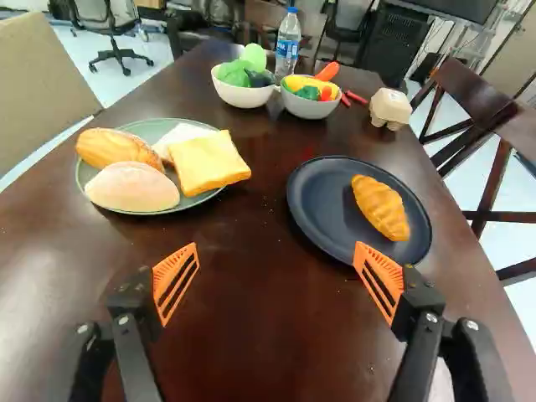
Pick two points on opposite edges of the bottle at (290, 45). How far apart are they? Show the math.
Physical span ≈ 6.3 cm
Opposite edges: (276, 44), (299, 47)
Span in pixels = √((299 − 276)² + (47 − 44)²) = 23 px
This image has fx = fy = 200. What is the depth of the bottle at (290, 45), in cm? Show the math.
Depth = focal length × physical span / span in pixels = 200 × 6.3 / 23 = 54.8 cm
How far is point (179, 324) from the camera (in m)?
0.22
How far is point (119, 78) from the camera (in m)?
2.17
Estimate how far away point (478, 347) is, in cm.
8.8
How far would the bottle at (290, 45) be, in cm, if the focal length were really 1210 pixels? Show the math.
Depth = focal length × physical span / span in pixels = 1210 × 6.3 / 23 = 331.4 cm
